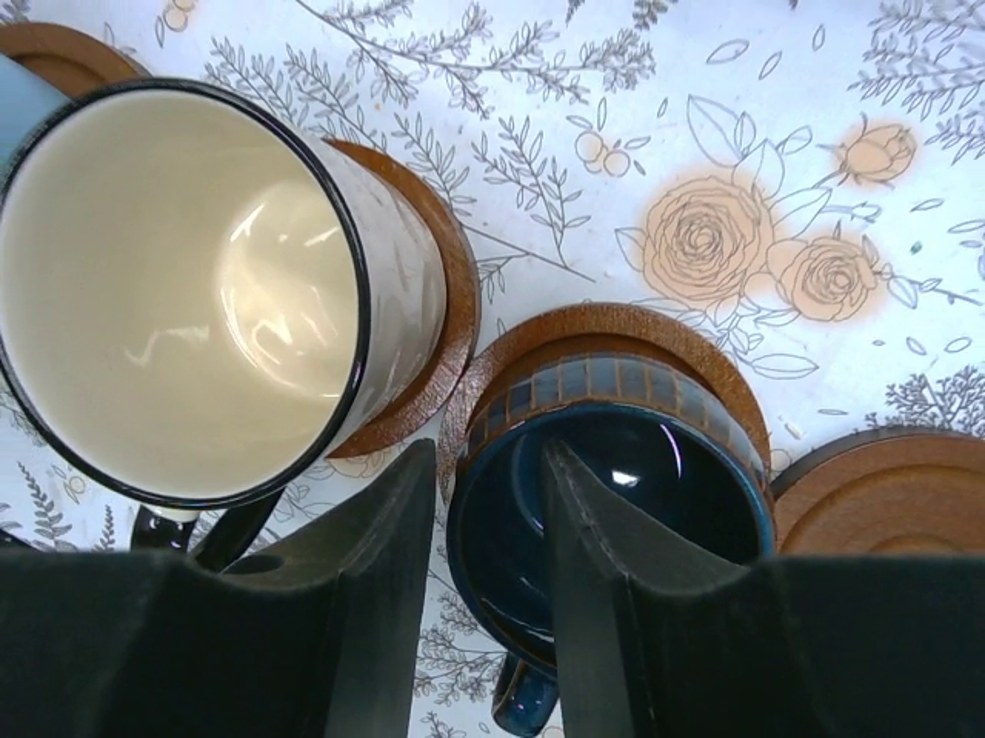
Q: If the items were numbered upward starting from the bottom of the picture, which of the cream mug or the light blue cup @ (28, 99) gets the smaller number?
A: The cream mug
Q: Nudging the cream mug so it sits further from the image's vertical centre line means moving it which way, right or left?
A: Left
Q: If the gripper shifted slightly right, as seen from its camera, would its distance to the dark blue cup @ (724, 506) become larger or smaller?
A: Smaller
Q: Would a small move of the gripper to the camera's right take it farther from the cream mug?
A: Yes
Q: Suppose the picture is drawn on a screen starting at its top row. Which shows up first, the cream mug or the dark blue cup @ (724, 506)?
A: The cream mug
Q: Is a rightward move in the image the correct choice for getting from the dark blue cup @ (724, 506) to the light blue cup @ (28, 99)?
A: No
